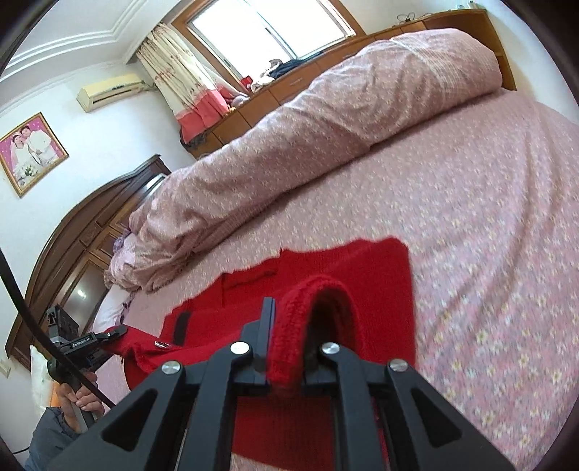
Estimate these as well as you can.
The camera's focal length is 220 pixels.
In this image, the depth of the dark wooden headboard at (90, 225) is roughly 44.8 inches.
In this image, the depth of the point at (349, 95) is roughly 13.6 inches.
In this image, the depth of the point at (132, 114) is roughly 64.1 inches.
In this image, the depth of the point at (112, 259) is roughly 39.0 inches.
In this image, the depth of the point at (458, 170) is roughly 8.7 inches.
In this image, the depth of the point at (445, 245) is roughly 7.3 inches.
